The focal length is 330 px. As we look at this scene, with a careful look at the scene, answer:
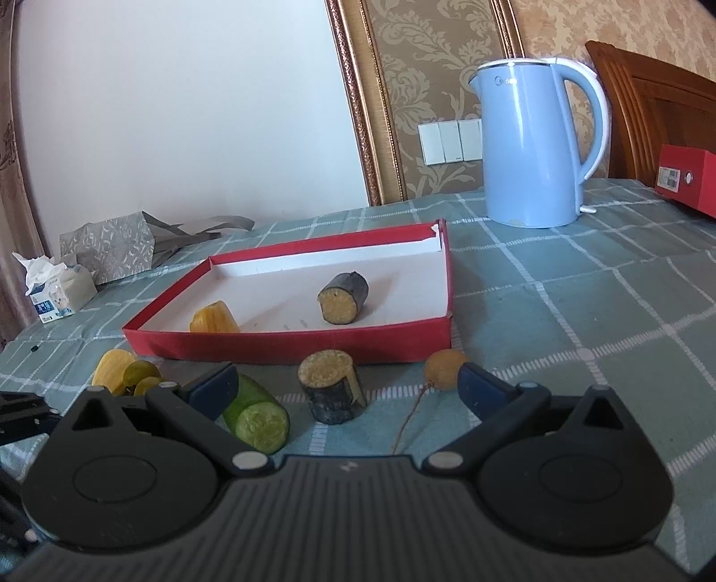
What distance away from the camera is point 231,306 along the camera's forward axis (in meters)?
0.361

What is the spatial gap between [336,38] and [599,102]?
521 mm

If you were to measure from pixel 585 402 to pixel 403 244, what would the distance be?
31.6 centimetres

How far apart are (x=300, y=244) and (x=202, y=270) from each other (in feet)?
0.476

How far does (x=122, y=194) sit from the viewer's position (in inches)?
32.59

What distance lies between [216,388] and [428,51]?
72.9 cm

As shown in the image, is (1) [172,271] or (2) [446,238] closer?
(2) [446,238]

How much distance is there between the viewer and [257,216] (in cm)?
83.6

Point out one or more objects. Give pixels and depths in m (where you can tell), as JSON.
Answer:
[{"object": "red lid", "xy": [689, 178]}, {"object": "red box", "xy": [286, 344], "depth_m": 0.230}, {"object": "tissue pack", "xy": [58, 291]}, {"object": "blue kettle", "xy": [532, 143], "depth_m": 0.361}]

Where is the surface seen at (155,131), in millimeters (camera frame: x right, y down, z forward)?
(-533, -421, 746)

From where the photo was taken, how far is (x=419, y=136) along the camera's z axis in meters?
0.647

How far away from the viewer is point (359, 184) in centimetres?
78.2

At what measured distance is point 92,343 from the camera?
35.1 cm

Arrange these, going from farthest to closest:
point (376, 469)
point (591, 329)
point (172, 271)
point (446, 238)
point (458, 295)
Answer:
point (172, 271), point (446, 238), point (458, 295), point (591, 329), point (376, 469)

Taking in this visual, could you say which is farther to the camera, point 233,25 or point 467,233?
point 233,25

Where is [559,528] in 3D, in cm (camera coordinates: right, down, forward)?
(3.3, 3.8, 3.3)

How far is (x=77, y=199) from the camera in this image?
838 mm

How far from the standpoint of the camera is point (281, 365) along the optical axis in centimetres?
24.9
